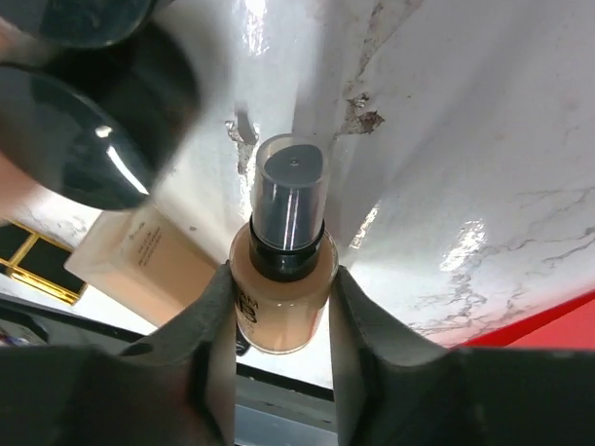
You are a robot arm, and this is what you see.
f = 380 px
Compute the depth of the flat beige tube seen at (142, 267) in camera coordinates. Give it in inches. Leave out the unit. 5.8
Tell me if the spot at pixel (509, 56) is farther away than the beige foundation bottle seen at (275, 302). No.
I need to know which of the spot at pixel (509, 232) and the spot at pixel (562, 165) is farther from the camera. spot at pixel (509, 232)
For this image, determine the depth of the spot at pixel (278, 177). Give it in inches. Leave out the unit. 3.6
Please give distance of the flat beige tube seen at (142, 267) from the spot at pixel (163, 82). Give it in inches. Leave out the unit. 3.0
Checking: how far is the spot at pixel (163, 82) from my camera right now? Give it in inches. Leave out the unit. 4.1
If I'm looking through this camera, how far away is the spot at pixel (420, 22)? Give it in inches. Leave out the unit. 3.1
